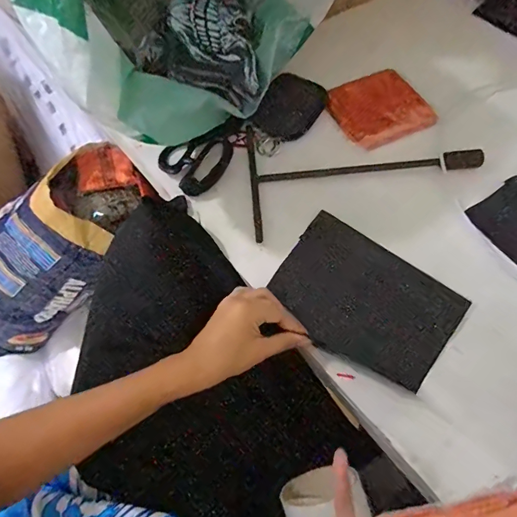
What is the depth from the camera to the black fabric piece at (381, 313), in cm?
44.8
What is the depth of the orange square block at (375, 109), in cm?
56.5
